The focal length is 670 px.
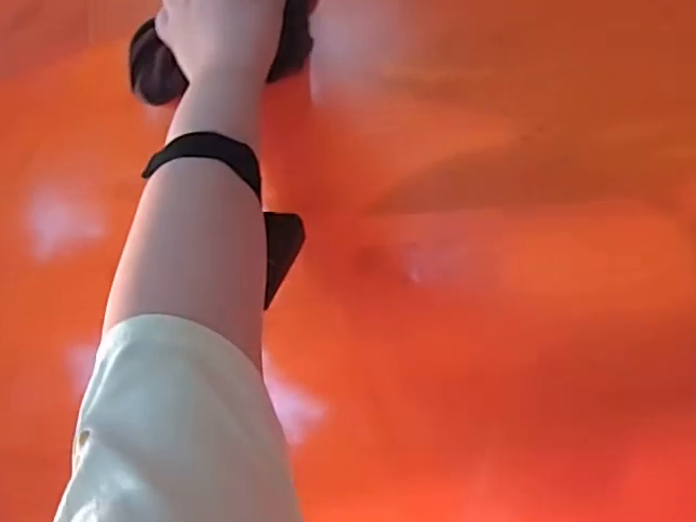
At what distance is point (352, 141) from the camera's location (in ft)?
1.57

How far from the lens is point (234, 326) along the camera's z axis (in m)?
0.37

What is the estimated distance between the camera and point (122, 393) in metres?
0.28

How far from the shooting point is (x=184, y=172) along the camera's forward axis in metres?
0.38

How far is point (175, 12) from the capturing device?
0.47m

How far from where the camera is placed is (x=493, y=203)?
1.477ft

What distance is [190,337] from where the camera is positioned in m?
0.32

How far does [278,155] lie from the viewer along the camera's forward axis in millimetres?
504

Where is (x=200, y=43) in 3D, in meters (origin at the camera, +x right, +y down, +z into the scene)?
(-0.109, -0.153, 0.450)

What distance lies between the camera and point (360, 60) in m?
0.49
